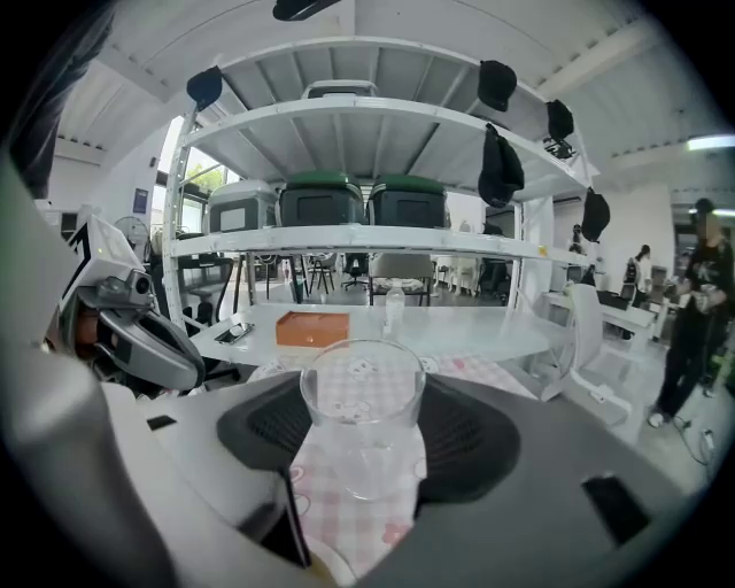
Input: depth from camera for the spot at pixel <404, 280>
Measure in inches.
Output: 52.0
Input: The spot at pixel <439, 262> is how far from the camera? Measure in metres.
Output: 4.015
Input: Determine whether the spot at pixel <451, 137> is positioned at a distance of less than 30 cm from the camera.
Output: no
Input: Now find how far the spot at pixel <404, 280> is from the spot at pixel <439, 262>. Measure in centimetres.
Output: 310.8
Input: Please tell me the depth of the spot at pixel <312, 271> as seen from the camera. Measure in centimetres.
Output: 331.9
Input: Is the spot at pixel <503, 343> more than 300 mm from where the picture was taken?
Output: yes
